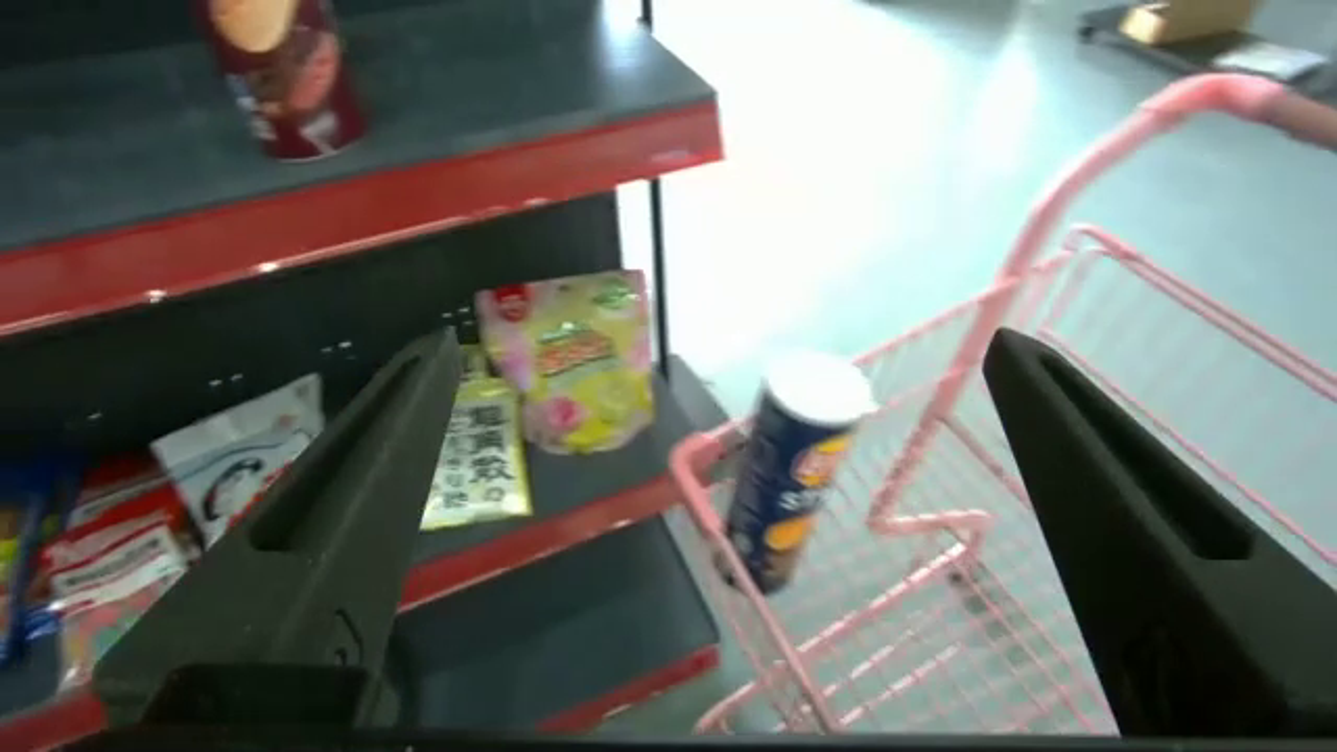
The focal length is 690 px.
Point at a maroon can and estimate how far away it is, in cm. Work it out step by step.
Location: (276, 34)
Endpoints: (231, 88), (340, 52)
Size in pixels = sqrt((340 - 231)^2 + (88 - 52)^2) = 115 px
Real size ≈ 6.3 cm
Depth = focal length * real size / size in pixels = 690 * 6.3 / 115 = 37.8 cm
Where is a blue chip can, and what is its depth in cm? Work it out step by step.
Location: (815, 404)
Endpoints: (747, 449), (826, 487)
Size in pixels = sqrt((826 - 747)^2 + (487 - 449)^2) = 88 px
Real size ≈ 5.8 cm
Depth = focal length * real size / size in pixels = 690 * 5.8 / 88 = 45.5 cm
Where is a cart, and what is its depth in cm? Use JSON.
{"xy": [916, 638], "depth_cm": 110.0}
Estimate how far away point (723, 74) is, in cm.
262.0
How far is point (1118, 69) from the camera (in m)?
2.637
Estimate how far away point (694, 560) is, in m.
1.211
